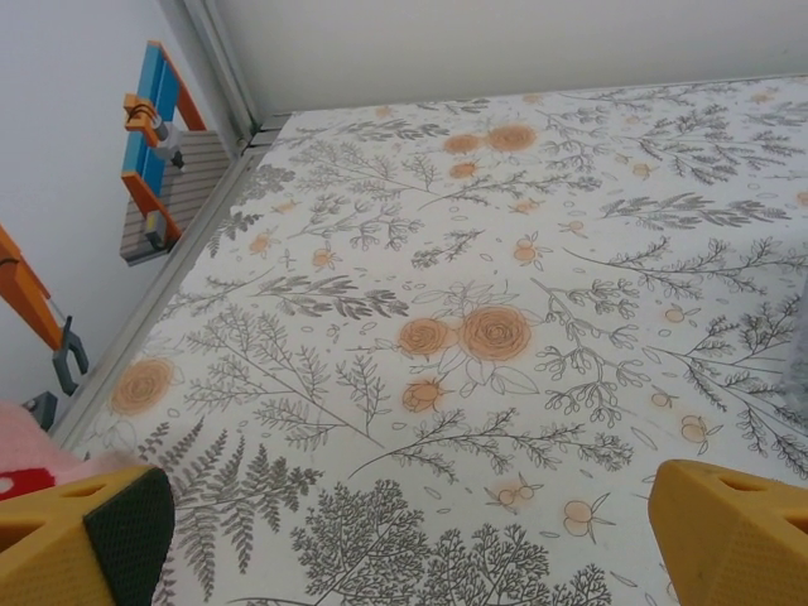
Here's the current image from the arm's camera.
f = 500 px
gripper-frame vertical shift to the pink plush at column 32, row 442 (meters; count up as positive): -0.077
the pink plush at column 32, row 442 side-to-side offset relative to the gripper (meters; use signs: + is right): -0.165
